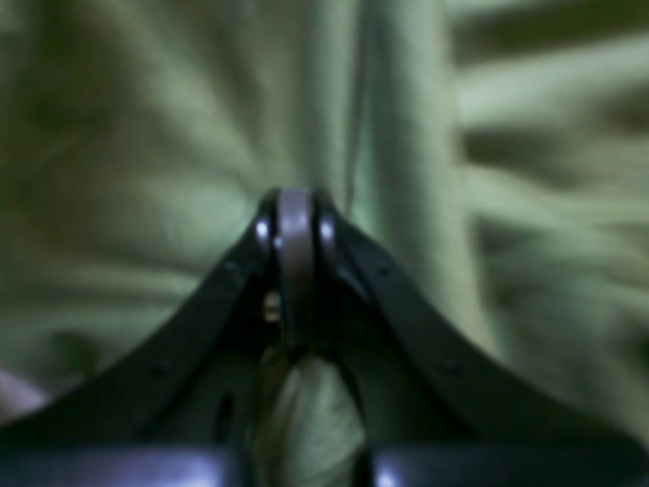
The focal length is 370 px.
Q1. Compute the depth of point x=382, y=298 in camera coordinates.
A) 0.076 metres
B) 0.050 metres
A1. A

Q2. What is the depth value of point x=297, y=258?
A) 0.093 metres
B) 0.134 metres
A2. A

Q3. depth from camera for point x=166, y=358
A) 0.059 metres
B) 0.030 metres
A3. A

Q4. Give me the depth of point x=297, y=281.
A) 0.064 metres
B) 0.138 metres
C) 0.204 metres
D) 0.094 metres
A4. D

